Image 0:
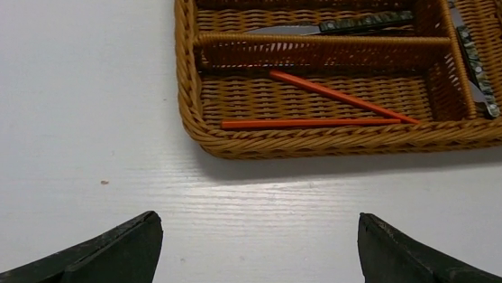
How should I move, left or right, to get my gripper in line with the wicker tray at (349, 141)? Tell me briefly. Should be right.
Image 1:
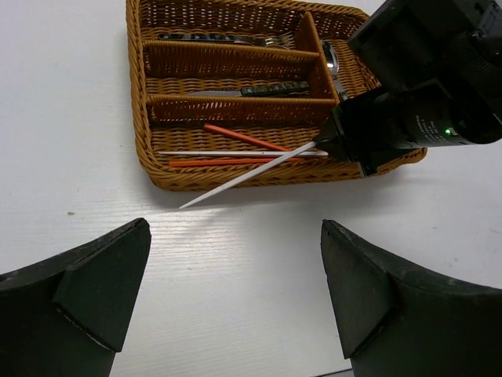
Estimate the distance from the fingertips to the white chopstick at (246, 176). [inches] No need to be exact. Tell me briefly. roughly 8in
